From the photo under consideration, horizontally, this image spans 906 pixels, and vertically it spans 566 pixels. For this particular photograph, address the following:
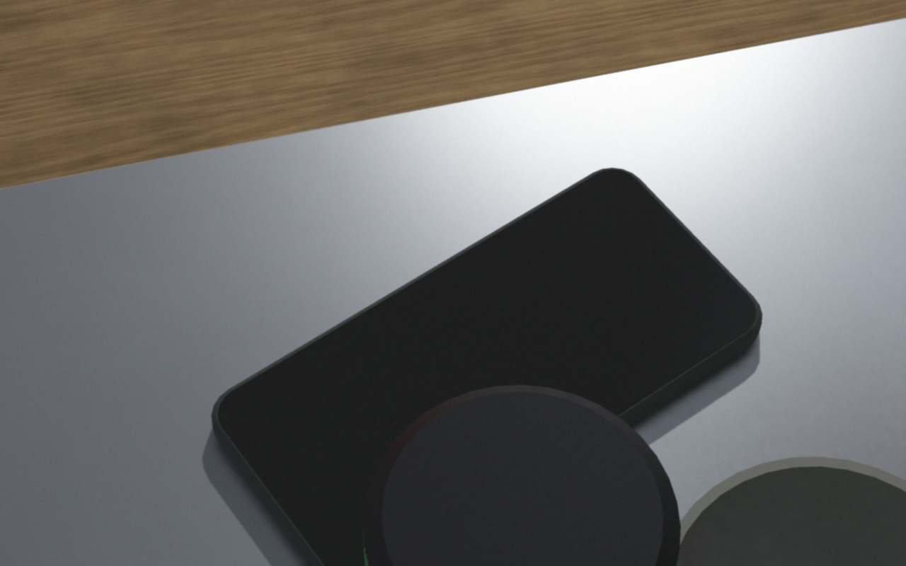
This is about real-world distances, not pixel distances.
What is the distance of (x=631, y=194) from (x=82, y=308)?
16.9cm

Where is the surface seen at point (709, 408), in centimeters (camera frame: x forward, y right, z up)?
(53.8, 7.4, -3.6)

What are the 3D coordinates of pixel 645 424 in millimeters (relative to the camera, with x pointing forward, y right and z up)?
(535, 55, -41)

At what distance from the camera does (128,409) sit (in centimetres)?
53.6

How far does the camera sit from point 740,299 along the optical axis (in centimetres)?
54.9

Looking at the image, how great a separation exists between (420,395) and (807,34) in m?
0.98

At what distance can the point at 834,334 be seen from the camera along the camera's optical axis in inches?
21.73

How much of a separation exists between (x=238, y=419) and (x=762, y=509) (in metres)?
0.15

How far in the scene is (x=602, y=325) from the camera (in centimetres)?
54.3

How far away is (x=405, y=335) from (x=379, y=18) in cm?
93.3

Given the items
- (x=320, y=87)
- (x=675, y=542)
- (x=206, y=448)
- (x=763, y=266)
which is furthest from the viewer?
(x=320, y=87)

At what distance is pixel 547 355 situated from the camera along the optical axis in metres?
0.54

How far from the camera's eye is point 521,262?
555 millimetres

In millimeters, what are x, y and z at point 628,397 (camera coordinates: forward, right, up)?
(530, 50, -32)

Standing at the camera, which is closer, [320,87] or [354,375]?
[354,375]

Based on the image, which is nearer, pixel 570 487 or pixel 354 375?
pixel 570 487

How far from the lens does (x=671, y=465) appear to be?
527 mm

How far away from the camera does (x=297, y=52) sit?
142.6 centimetres

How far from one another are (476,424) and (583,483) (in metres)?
0.03

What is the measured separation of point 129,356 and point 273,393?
4.7 cm

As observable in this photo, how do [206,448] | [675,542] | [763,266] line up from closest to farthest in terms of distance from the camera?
[675,542] < [206,448] < [763,266]

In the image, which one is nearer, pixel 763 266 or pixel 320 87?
pixel 763 266

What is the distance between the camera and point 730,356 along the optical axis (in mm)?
544
